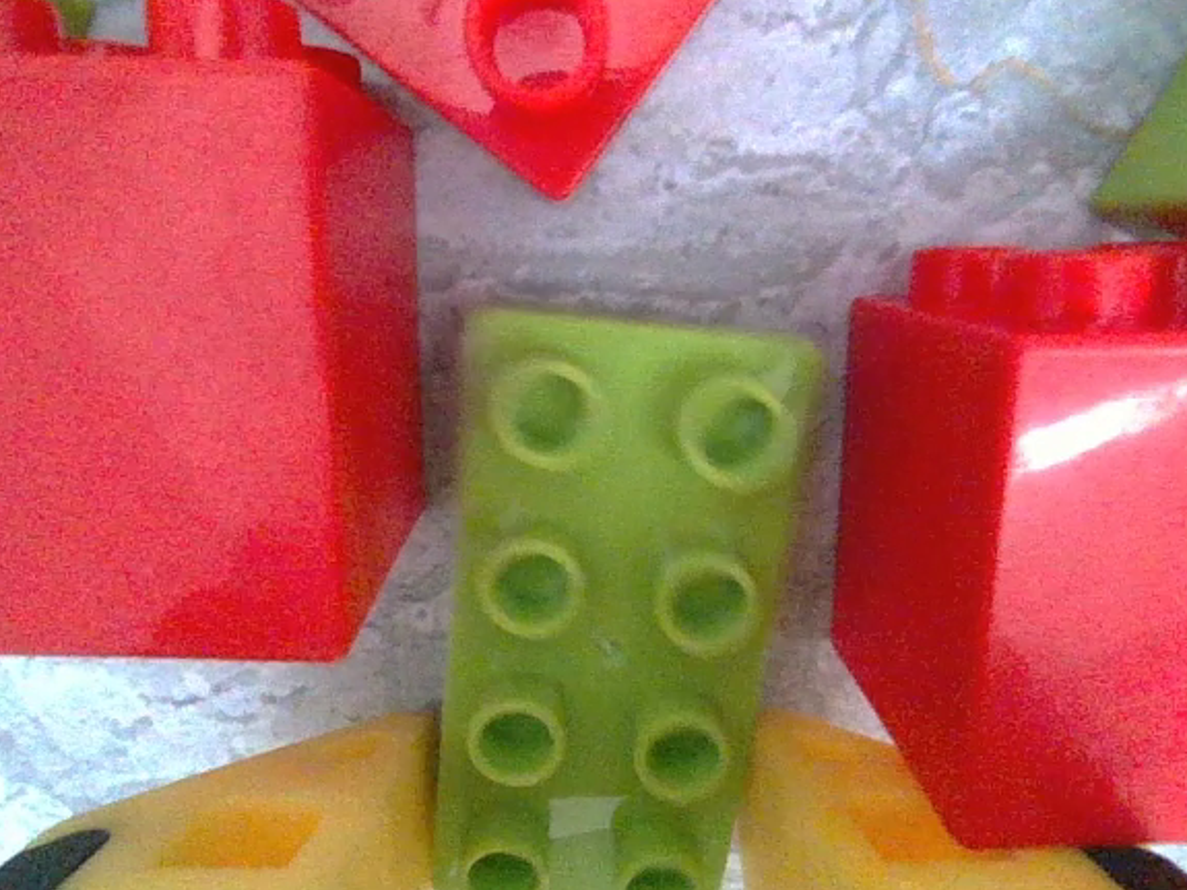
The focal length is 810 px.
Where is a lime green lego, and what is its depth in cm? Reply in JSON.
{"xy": [632, 453], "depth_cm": 6.9}
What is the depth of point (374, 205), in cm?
6.1
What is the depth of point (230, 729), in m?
0.092
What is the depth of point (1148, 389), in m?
0.050
